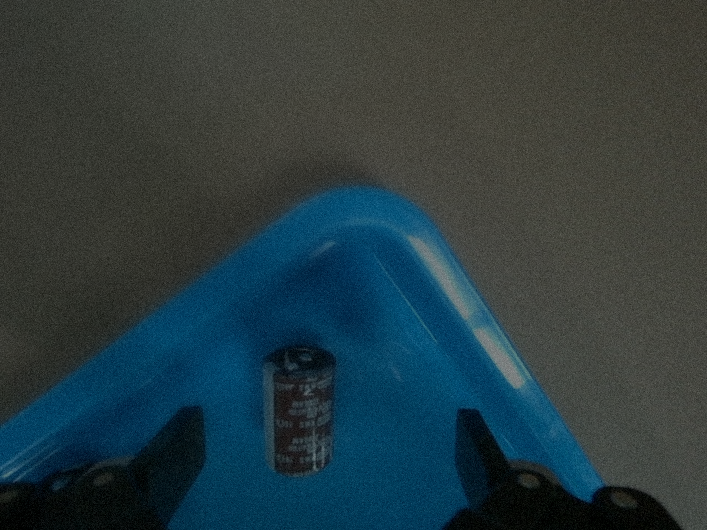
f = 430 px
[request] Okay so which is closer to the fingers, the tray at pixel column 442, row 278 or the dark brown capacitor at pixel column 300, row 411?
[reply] the dark brown capacitor
